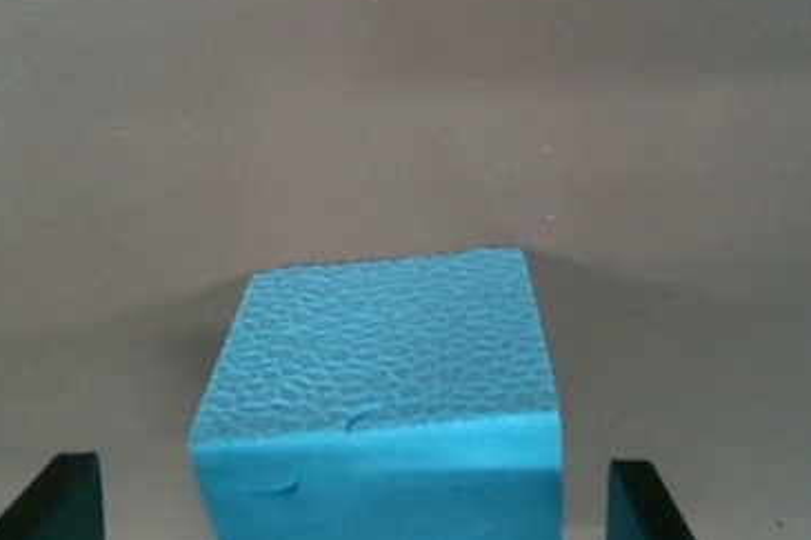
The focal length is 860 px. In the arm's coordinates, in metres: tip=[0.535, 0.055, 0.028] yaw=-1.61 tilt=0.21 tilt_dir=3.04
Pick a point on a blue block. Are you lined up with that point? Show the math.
Blue block: at (376, 434)
Going straight down, the gripper lands at: (362, 478)
Gap right in the picture ≈ 0.005 m
Gap up in the picture ≈ 0.027 m
Picture right, in the arm's axes = (cos(yaw), sin(yaw)) = (cos(-1.61), sin(-1.61)) = (-0.039, -0.999)
Picture up, in the arm's axes = (-sin(yaw), cos(yaw)) = (0.999, -0.039)
Move = gap right * picture right + gap up * picture up = 0.005 * (-0.039, -0.999) + 0.027 * (0.999, -0.039) = (0.027, -0.006) m
Target = tip + move = (0.535, 0.055) + (0.027, -0.006) = (0.562, 0.049) m
Length of the move = sqrt(0.027^2 + (-0.006)^2) = 0.028 m
Lined up (within 0.02 m)? 0.028 >= 0.02, so no
